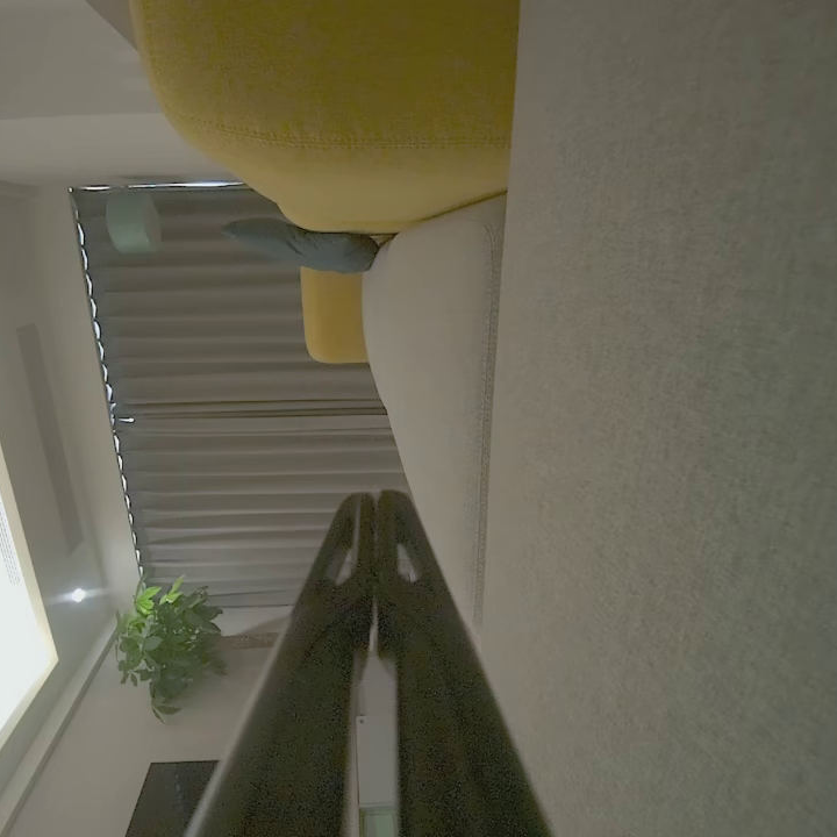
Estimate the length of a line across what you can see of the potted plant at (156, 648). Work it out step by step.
Physical size ≈ 68.7 cm
Endpoints: (121, 678), (209, 605)
Size in the image = √((209 - 121)² + (678 - 605)²) = 114 px
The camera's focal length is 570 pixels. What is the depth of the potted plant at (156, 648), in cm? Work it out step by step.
Depth = focal length × physical size / size in the image = 570 × 68.7 / 114 = 343.5 cm
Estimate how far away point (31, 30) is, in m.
1.532
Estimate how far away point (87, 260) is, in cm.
359.5
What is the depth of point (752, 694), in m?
0.162
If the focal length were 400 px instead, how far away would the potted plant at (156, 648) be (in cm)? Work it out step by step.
Depth = focal length × physical size / size in the image = 400 × 68.7 / 114 = 241.1 cm
